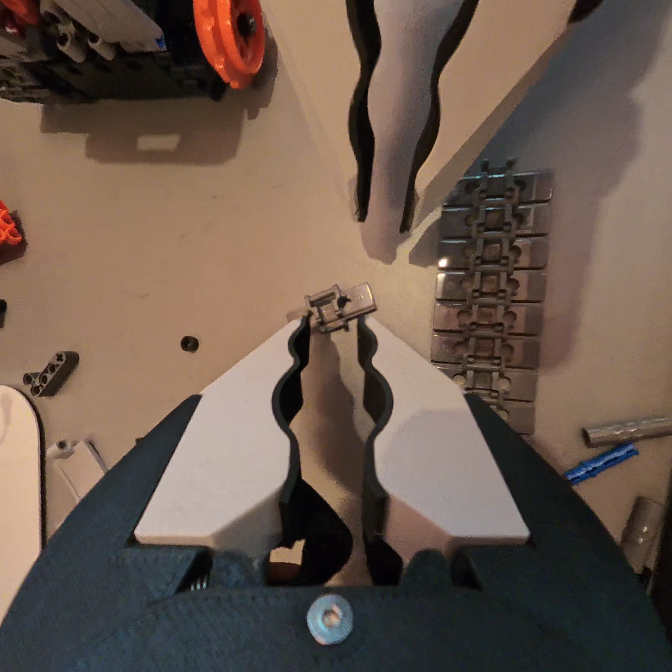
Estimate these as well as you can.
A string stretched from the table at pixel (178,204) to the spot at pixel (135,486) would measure 156 mm.
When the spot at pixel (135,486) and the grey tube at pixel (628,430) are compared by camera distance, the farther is the grey tube at pixel (628,430).
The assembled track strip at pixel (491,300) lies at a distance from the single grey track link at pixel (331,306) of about 62 mm.
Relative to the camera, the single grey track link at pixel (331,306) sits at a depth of 158 mm.
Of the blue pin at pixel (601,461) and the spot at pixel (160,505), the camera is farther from the blue pin at pixel (601,461).
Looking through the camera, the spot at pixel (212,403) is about 90 mm away.
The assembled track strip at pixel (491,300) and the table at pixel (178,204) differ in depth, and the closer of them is the assembled track strip.
